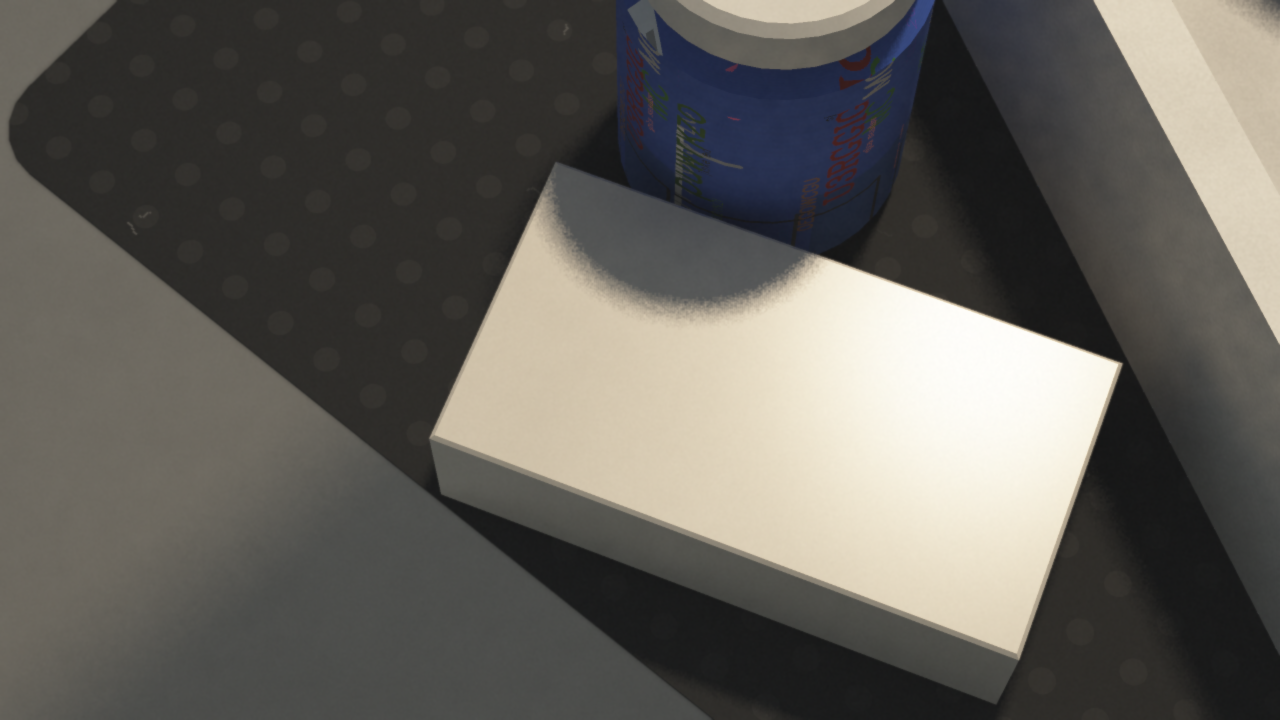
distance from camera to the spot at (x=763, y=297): 0.49 m
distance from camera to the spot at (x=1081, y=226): 0.52 m
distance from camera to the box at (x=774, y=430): 0.48 m
